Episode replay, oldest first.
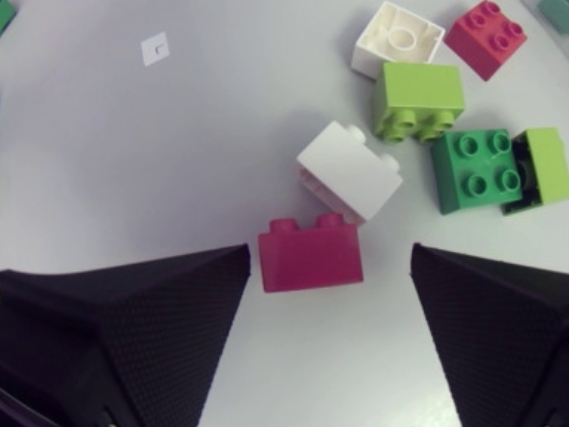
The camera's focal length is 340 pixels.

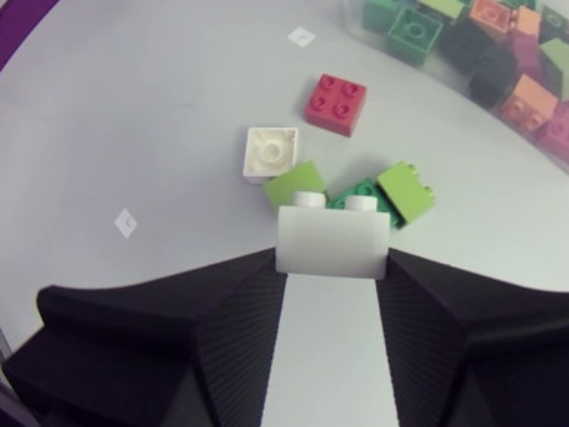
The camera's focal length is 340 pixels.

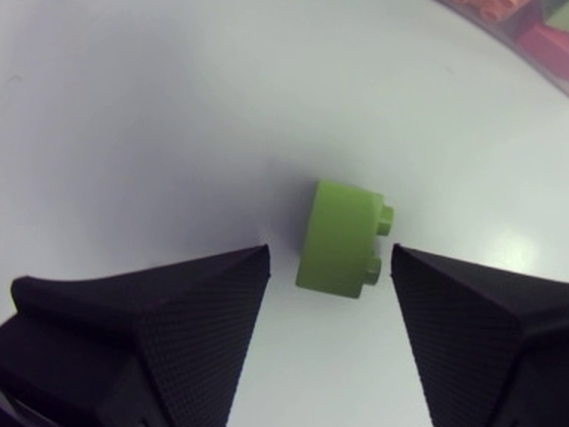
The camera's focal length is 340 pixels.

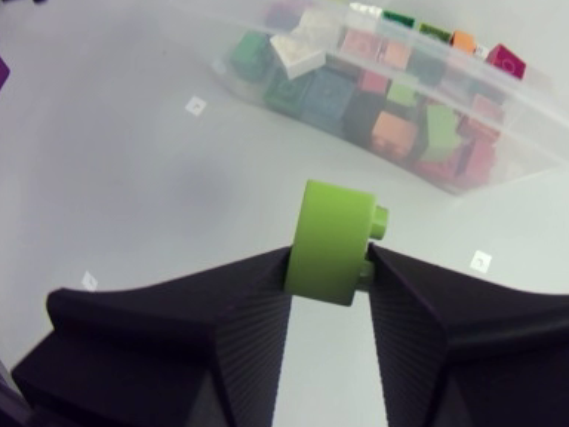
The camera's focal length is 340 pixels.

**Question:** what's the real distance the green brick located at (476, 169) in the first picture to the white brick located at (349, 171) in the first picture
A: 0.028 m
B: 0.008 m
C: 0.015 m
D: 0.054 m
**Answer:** D

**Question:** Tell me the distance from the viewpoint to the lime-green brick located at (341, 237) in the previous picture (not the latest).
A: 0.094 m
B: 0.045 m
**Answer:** A

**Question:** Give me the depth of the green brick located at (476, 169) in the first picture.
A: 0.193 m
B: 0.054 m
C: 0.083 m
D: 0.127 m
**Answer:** D

